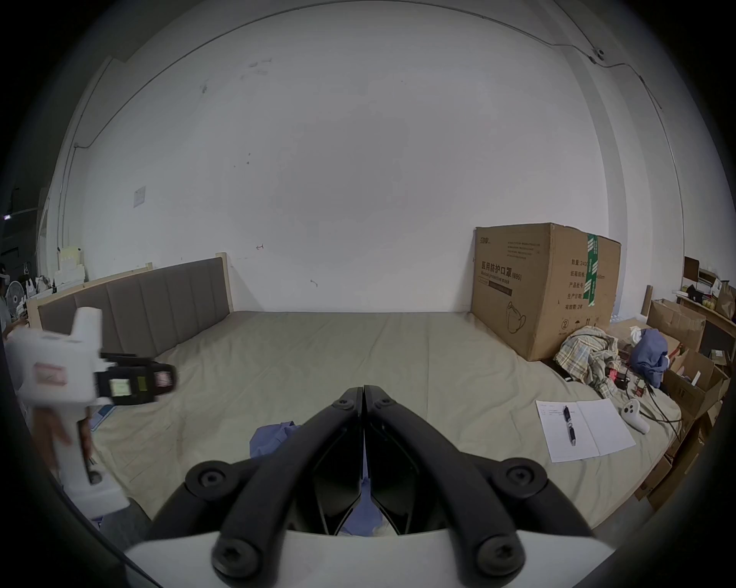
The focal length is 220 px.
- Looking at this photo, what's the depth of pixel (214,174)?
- 41.7 in
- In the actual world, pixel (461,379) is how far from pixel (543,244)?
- 20.5 in
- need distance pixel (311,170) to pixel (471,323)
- 46.4 in
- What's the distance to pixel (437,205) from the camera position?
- 42.1 in
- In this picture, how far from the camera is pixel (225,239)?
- 45.8 in
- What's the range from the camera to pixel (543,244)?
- 22.2 in
